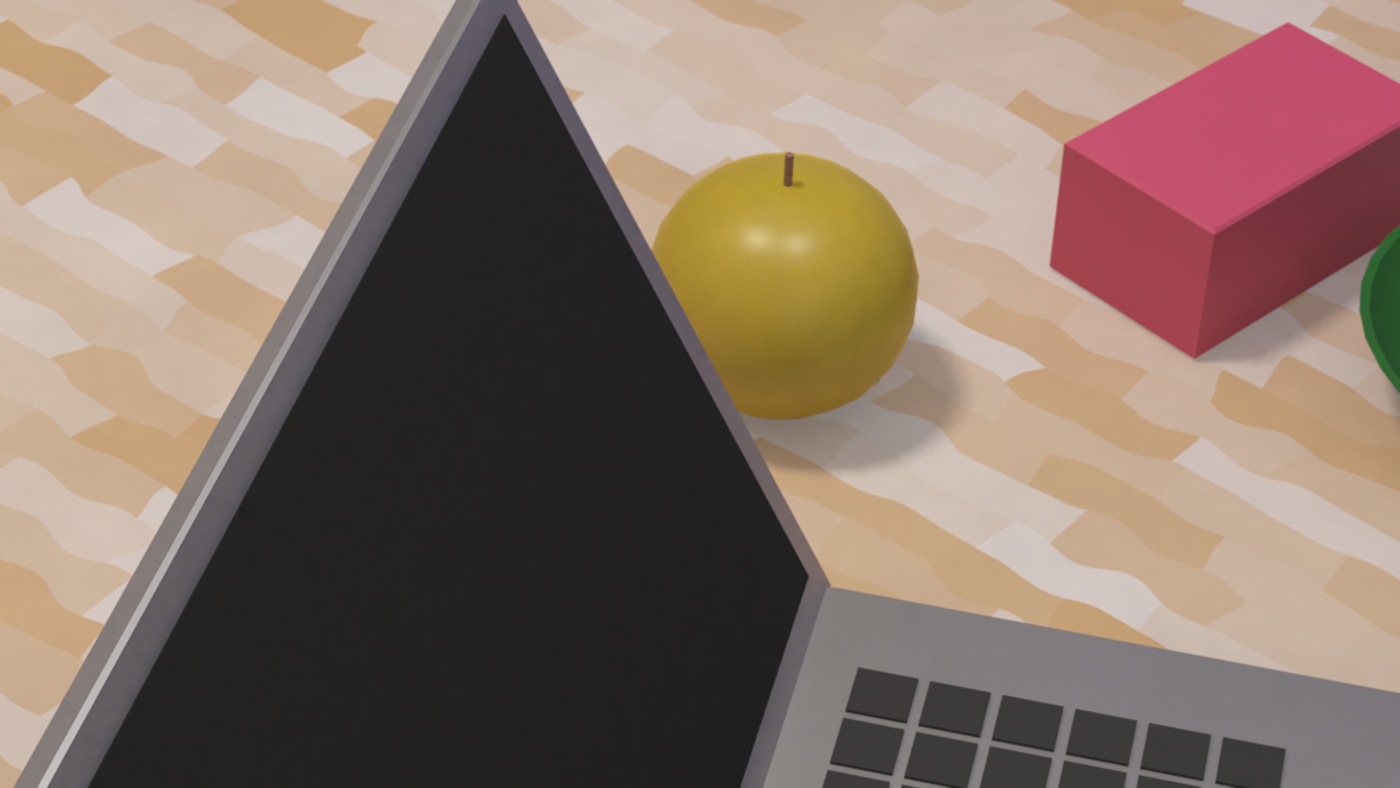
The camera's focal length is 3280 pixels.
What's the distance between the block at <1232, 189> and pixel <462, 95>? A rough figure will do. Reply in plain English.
The segment joining the block at <1232, 189> and pixel <462, 95> has a length of 0.30 meters.
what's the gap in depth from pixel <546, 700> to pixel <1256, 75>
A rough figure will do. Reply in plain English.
Measured from the camera, pixel <1256, 75> sits behind pixel <546, 700> by 0.27 meters.
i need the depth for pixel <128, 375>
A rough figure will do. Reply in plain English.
The distance from the camera to pixel <128, 375> is 0.95 meters.
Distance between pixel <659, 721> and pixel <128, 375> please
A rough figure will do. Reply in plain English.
As the crow flies, pixel <659, 721> to pixel <128, 375> is 0.25 meters.
